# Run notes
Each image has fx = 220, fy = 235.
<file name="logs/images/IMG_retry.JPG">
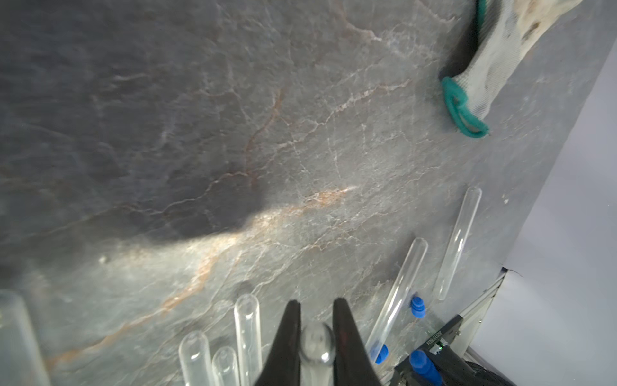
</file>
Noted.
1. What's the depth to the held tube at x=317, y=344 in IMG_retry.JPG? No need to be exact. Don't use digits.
Six centimetres.
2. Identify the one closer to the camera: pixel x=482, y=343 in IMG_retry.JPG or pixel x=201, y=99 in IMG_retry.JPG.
Pixel x=201, y=99 in IMG_retry.JPG.
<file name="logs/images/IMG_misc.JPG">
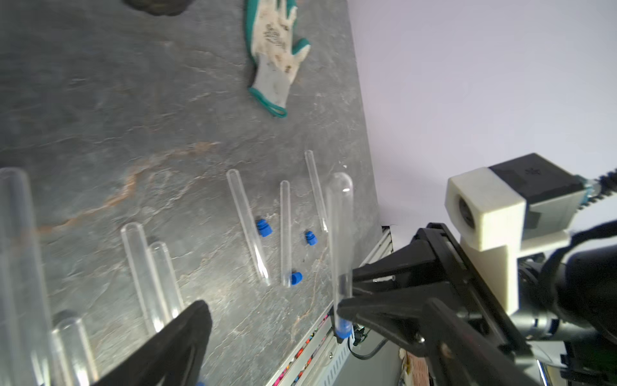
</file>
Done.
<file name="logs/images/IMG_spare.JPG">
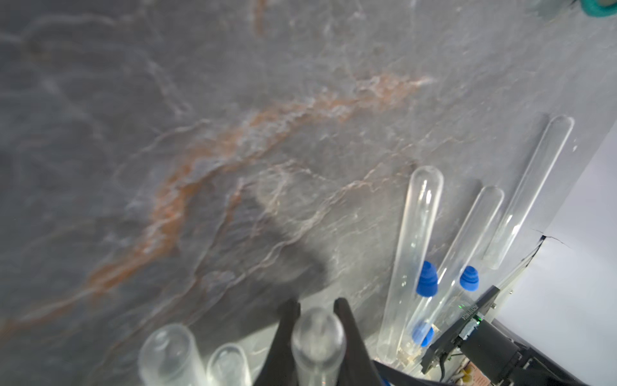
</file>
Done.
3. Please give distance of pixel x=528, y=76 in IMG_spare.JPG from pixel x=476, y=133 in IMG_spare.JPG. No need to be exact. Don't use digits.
Five centimetres.
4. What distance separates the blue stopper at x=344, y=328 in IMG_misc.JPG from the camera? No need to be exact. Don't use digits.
Fifteen centimetres.
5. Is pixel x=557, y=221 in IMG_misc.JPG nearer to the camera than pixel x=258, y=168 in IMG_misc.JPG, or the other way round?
Pixel x=557, y=221 in IMG_misc.JPG.
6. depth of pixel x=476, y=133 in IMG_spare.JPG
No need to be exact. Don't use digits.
Twelve centimetres.
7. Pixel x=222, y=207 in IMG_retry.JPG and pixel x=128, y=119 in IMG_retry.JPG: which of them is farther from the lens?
Pixel x=222, y=207 in IMG_retry.JPG.
